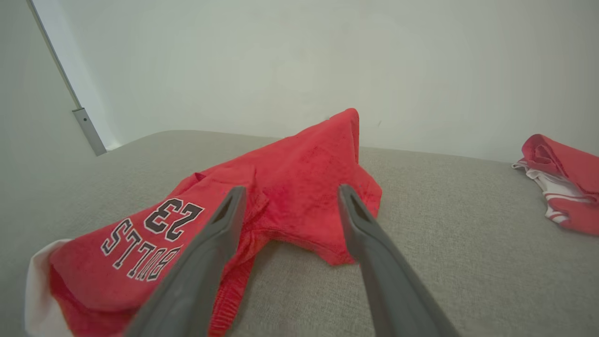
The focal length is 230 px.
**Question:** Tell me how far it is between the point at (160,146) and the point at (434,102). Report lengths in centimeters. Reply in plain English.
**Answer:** The straight-line distance between the point at (160,146) and the point at (434,102) is 59.2 centimeters.

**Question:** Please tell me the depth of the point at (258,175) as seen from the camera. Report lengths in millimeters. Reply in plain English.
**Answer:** Seen from the camera, the point at (258,175) lies at a depth of 220 millimeters.

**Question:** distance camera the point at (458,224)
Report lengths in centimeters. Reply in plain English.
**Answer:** Relative to the camera, the point at (458,224) sits at a depth of 22.6 centimeters.

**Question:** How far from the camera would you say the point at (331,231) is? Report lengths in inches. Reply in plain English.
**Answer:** The depth of the point at (331,231) is 7.9 inches.

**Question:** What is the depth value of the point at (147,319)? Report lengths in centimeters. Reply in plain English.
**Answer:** The camera sees the point at (147,319) at a depth of 5.3 centimeters.

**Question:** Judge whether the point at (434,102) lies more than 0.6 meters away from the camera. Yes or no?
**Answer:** no

